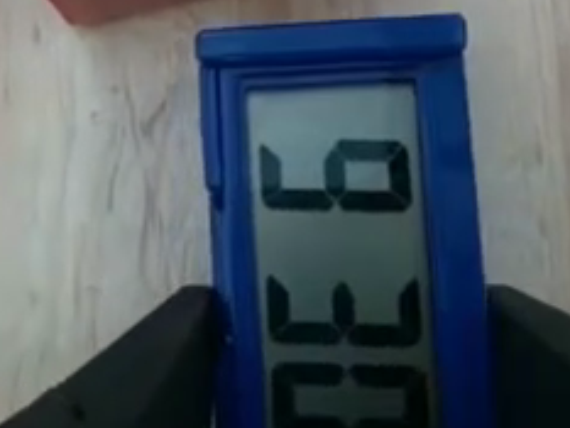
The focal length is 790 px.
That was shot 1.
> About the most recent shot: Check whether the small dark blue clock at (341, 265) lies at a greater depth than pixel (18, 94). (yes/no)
no
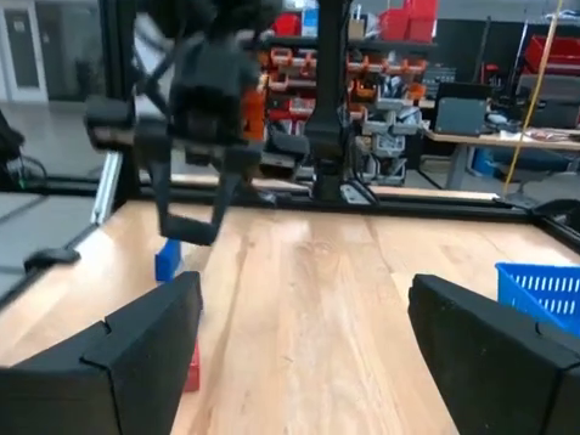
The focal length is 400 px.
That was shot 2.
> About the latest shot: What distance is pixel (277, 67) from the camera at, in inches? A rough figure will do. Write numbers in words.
ninety-one inches
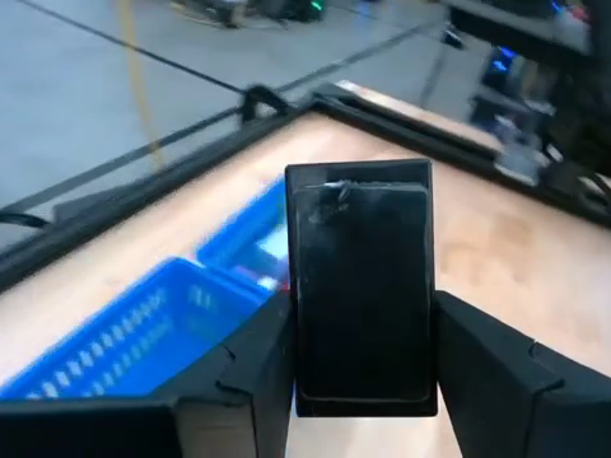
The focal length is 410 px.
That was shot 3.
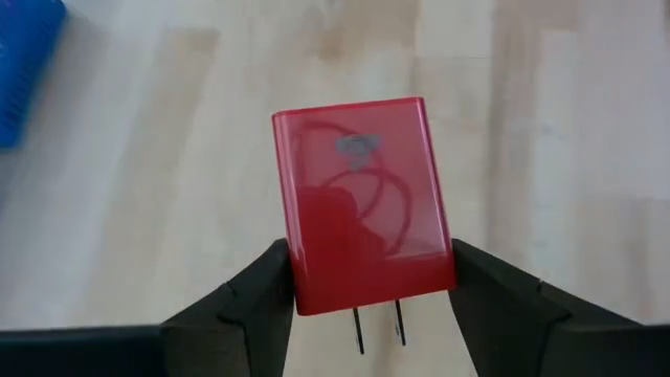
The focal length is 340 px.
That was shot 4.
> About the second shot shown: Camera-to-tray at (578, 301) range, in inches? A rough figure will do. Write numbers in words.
seventeen inches
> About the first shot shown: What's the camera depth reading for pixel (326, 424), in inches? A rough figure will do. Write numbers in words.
four inches
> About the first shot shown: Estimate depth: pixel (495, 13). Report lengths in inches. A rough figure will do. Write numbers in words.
five inches
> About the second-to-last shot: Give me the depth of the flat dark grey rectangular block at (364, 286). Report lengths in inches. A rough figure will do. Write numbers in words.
four inches
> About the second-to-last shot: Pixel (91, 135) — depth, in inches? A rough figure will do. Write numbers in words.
eighty-four inches
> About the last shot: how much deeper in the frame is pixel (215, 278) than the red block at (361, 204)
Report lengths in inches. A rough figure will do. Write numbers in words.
four inches
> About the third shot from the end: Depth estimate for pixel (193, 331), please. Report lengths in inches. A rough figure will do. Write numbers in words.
four inches
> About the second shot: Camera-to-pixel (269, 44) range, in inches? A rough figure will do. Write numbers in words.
ninety inches
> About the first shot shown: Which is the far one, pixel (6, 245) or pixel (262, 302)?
pixel (6, 245)
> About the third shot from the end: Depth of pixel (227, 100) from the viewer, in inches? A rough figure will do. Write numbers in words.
eleven inches
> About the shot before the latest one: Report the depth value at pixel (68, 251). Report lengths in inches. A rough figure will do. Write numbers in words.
thirteen inches
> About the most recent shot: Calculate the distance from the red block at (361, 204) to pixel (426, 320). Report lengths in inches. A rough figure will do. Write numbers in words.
five inches
